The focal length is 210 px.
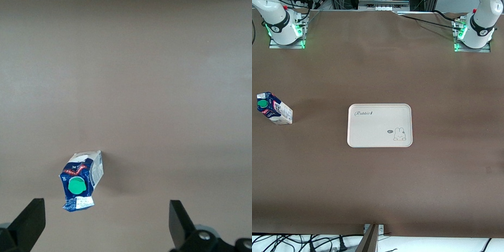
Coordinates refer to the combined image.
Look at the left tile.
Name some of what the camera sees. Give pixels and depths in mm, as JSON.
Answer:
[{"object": "milk", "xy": [80, 179], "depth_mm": 408}]

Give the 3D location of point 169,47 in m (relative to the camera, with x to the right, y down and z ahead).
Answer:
(0.115, -0.209, 0.565)

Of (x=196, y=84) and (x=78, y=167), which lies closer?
(x=78, y=167)

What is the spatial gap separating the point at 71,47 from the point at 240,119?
0.50m

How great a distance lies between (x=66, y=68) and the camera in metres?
0.57

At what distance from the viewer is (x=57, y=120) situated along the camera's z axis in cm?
58.7

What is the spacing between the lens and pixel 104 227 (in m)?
0.62

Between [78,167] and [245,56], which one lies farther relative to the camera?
[245,56]

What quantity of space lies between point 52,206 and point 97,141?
0.24 m

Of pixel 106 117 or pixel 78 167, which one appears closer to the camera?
pixel 78 167

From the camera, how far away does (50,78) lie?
0.58 metres

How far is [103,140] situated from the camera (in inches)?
23.30

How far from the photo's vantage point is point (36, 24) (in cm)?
56.1

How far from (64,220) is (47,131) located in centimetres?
26.8

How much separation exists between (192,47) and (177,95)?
0.13 m

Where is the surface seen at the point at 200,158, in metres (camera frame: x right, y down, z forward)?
(0.210, 0.091, 0.594)

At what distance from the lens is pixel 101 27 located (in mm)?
561

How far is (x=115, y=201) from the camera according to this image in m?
0.61
